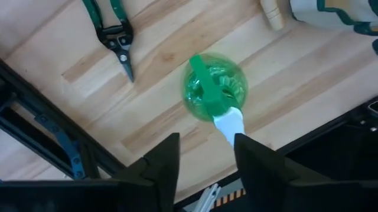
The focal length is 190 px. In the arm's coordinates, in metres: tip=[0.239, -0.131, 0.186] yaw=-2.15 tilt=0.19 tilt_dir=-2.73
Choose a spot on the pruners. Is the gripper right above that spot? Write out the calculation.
Pruners: pixel (113, 36)
Where the gripper would land: (178, 66)
Error right in the picture ≈ -0.081 m
Error up in the picture ≈ 0.043 m
Picture right, in the arm's axes = (cos(yaw), sin(yaw)) = (cos(-2.15), sin(-2.15)) = (-0.547, -0.837)
Picture up, in the arm's axes = (-sin(yaw), cos(yaw)) = (0.837, -0.547)
Move = error right × picture right + error up × picture up = -0.081 × (-0.547, -0.837) + 0.043 × (0.837, -0.547) = (0.080, 0.044) m
Goal = tip + move = (0.239, -0.131) + (0.080, 0.044) = (0.319, -0.087) m
Distance to move = √(0.080² + 0.044²) = 0.091 m
Lined up (within 0.02 m)? 0.091 ≥ 0.02, so no
